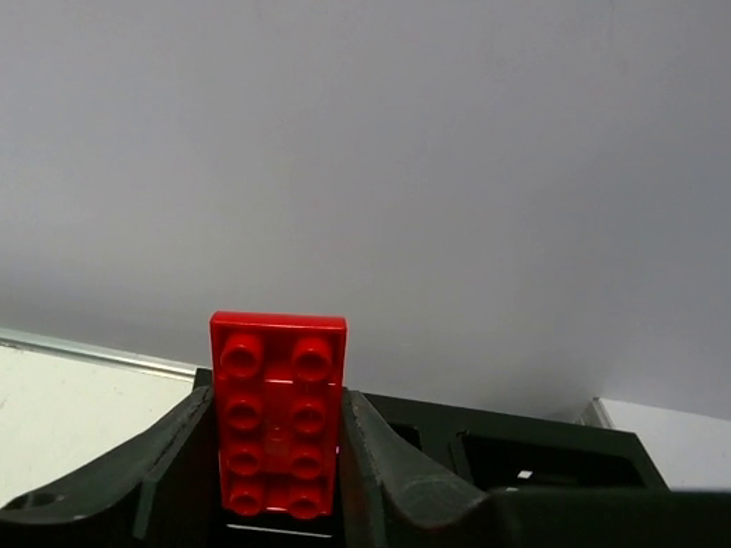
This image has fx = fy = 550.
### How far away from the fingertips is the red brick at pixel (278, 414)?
My estimate: 1.5 centimeters.

